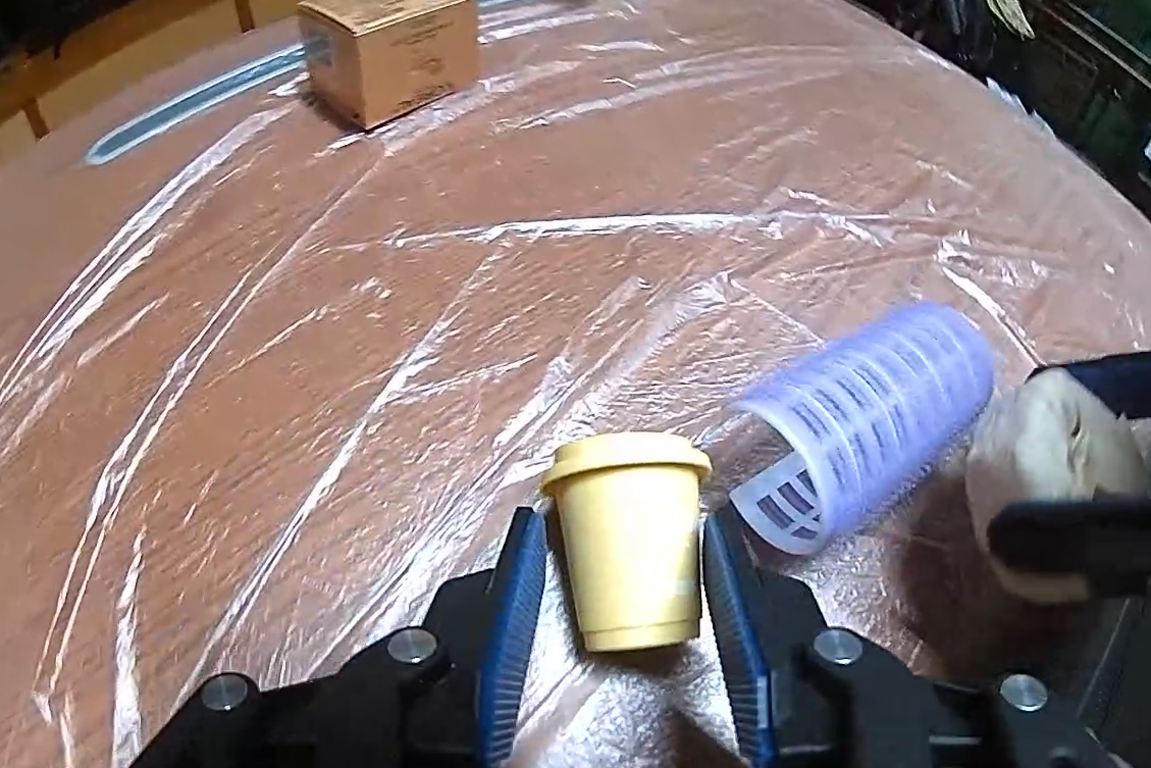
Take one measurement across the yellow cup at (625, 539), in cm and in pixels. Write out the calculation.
True span ≈ 4.1 cm
Edge pixels: (625, 432), (625, 652)
Span in pixels = 652 - 432 = 220 px
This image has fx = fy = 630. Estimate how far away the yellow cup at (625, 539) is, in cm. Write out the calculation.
Distance from the camera = focal length · true span / span in pixels = 630 · 4.1 / 220 = 11.7 cm
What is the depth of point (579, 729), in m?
0.12
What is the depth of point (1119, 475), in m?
0.11
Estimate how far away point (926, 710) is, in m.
0.06
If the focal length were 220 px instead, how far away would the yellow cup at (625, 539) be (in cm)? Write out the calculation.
Distance from the camera = focal length · true span / span in pixels = 220 · 4.1 / 220 = 4.1 cm
